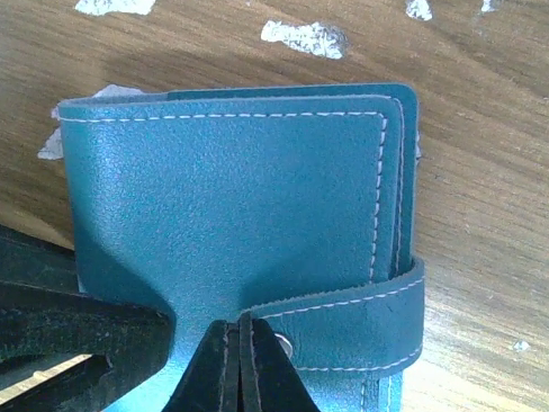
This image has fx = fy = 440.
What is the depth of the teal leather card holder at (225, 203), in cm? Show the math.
Actual size ≈ 7.8 cm
Edges: (80, 282), (423, 270)
Size in the image = √((423 − 80)² + (282 − 270)²) = 343 px
Distance from the camera = focal length × actual size / size in the image = 440 × 7.8 / 343 = 10.0 cm
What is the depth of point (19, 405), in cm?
9.3
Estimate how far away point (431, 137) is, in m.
0.103
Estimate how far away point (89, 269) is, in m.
0.103
